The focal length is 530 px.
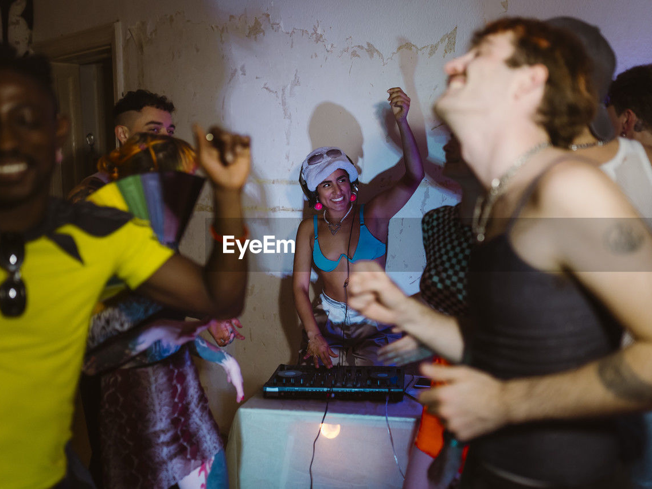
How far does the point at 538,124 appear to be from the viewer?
3.46ft

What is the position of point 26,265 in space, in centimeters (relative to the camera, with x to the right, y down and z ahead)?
(-65, 4, 113)

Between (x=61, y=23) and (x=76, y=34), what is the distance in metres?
0.26

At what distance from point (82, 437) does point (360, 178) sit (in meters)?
2.59

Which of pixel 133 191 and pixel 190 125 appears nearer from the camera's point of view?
pixel 133 191

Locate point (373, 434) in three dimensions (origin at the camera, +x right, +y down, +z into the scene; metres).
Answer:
(0.18, 0.72, 2.00)

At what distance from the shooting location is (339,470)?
2.04m

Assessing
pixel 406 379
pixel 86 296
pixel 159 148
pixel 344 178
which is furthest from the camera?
pixel 344 178

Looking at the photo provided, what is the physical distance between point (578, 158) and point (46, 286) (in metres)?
1.11

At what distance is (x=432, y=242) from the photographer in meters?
1.98

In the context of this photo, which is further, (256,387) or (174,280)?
(256,387)

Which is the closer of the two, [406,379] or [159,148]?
[159,148]

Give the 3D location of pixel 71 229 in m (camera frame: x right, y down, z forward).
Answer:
(-0.59, -0.04, 1.21)

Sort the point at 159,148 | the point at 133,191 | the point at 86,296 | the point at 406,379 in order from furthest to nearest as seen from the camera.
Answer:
the point at 406,379
the point at 159,148
the point at 133,191
the point at 86,296

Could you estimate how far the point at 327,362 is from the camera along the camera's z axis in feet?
8.64

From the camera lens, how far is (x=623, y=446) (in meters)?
1.03

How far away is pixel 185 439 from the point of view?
176 centimetres

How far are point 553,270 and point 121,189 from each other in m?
1.18

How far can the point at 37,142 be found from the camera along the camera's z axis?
1139 mm

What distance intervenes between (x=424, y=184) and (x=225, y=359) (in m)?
2.01

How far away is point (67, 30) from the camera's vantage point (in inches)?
171

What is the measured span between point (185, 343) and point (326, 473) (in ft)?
2.50

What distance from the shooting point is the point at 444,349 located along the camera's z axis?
1234 millimetres
